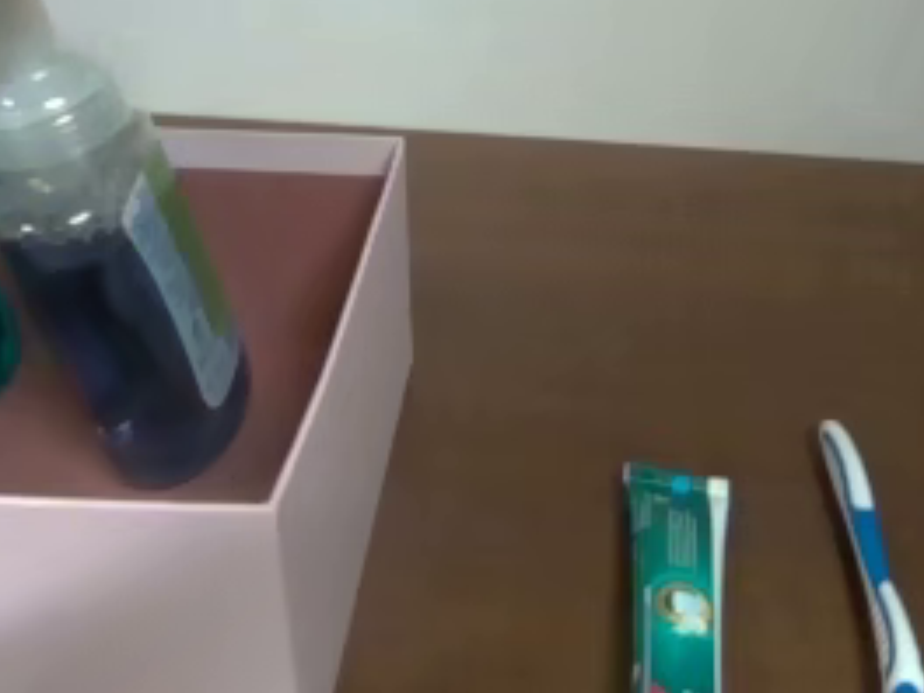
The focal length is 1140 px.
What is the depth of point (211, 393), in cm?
35.2
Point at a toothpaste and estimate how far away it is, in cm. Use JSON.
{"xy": [677, 505], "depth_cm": 34.9}
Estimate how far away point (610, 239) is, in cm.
53.3
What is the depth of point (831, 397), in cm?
42.5
